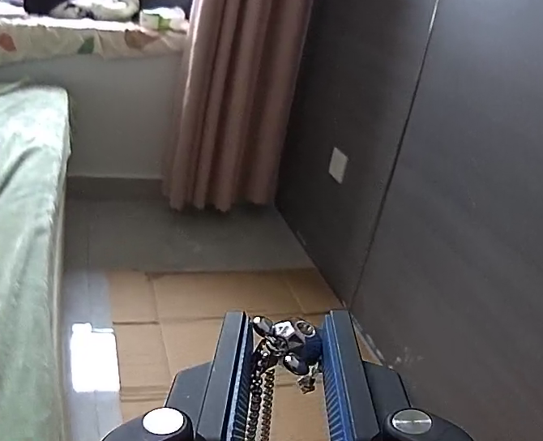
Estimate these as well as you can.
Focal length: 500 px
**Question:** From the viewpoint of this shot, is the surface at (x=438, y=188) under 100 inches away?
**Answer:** yes

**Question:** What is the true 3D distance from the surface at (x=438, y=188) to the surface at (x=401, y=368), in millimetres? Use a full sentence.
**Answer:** Going straight from the surface at (x=438, y=188) to the surface at (x=401, y=368) covers 465 millimetres.

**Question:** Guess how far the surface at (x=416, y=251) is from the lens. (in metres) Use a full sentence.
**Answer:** The camera is separated from the surface at (x=416, y=251) by 1.157 metres.

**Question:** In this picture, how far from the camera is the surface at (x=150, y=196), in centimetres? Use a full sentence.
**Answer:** Measured from the camera, the surface at (x=150, y=196) is 182.7 centimetres away.

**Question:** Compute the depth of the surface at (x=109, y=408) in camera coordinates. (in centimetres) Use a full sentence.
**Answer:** The estimated depth of the surface at (x=109, y=408) from the camera is 100.1 centimetres.

